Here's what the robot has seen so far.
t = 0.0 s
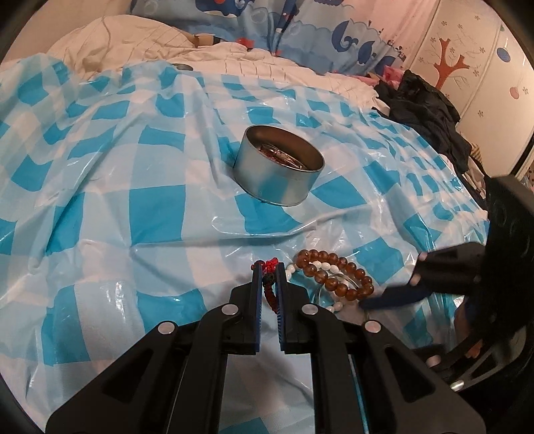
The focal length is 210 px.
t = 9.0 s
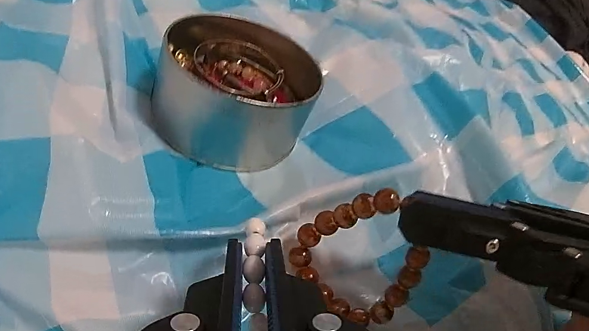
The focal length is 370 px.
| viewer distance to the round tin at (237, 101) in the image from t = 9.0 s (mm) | 175 |
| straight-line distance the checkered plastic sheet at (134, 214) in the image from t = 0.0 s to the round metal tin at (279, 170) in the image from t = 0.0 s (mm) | 143 |
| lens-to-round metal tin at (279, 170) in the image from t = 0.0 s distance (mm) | 192 |
